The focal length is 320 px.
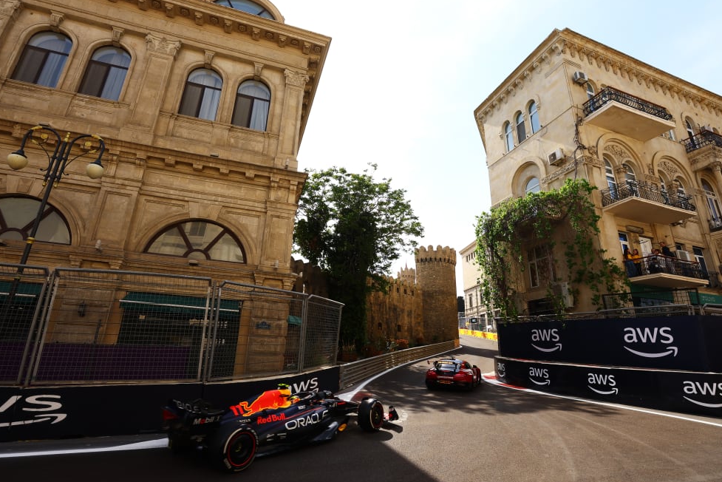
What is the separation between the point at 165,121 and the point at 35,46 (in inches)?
199

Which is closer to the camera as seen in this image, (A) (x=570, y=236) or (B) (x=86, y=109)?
(B) (x=86, y=109)

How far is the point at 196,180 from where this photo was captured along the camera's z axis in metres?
10.5

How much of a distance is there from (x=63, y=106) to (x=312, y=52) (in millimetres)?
8799

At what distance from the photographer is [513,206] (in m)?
14.5

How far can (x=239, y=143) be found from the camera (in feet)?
37.6

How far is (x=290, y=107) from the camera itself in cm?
1240

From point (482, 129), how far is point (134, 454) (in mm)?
24442

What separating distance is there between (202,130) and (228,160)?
1792 millimetres

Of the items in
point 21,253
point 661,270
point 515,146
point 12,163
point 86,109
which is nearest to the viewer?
point 12,163

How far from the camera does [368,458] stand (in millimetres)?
4433

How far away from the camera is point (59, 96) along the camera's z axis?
10.2 m

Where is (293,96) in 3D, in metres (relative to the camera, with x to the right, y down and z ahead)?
(-2.66, -5.69, 12.59)

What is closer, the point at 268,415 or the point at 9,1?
the point at 268,415

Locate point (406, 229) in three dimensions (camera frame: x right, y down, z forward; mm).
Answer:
(3177, -804, 22483)

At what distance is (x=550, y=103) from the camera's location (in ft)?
54.8

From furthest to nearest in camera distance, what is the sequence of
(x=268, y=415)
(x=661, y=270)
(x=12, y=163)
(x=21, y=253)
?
(x=661, y=270) → (x=21, y=253) → (x=12, y=163) → (x=268, y=415)

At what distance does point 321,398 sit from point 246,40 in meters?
13.6

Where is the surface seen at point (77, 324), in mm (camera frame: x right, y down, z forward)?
(-4090, 1202, 4620)

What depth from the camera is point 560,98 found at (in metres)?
16.2

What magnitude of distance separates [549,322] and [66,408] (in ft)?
41.6

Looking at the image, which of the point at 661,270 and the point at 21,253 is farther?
the point at 661,270

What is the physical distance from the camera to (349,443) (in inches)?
200
